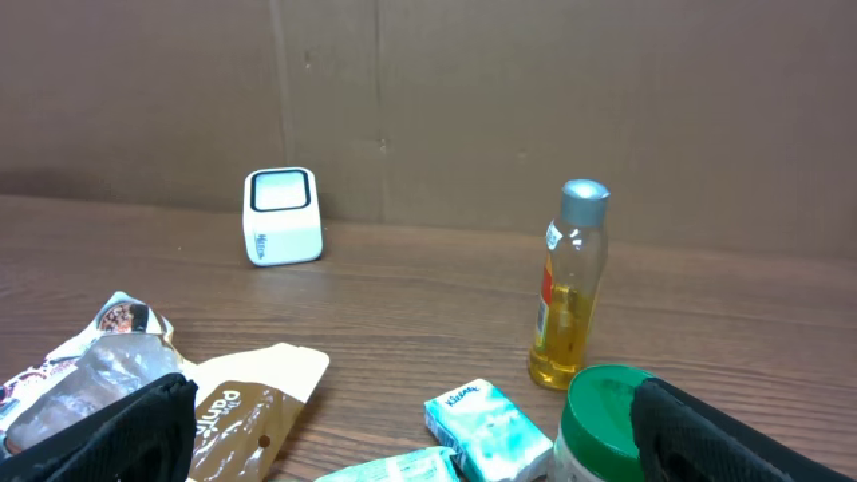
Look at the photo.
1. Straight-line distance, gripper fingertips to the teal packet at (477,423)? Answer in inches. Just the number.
8.2
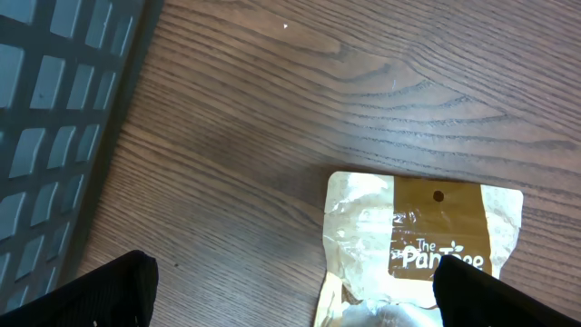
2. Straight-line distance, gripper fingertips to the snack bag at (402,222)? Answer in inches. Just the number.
4.7
